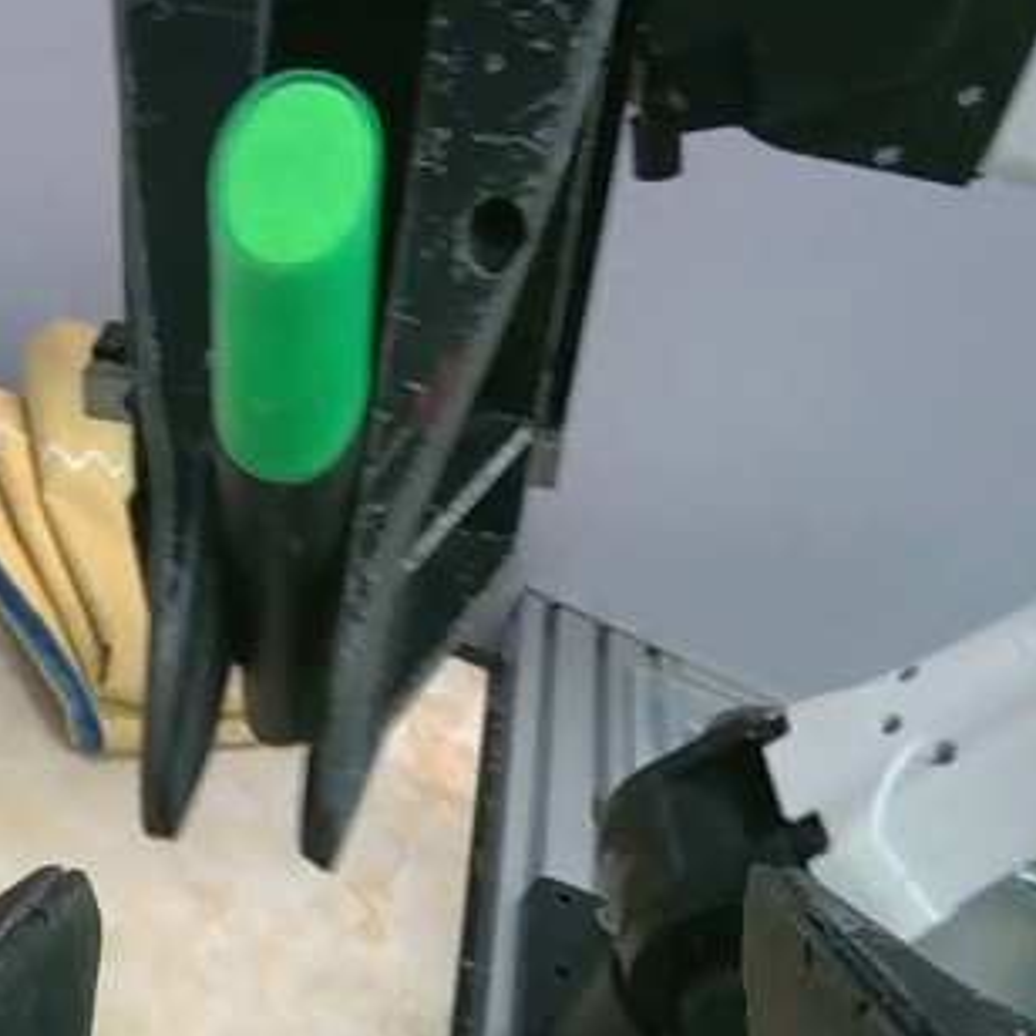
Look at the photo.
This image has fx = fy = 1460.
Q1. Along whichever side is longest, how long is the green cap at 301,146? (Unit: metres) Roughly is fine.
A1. 0.04 metres.

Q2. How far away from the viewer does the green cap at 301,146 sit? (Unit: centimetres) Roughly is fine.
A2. 14 centimetres.

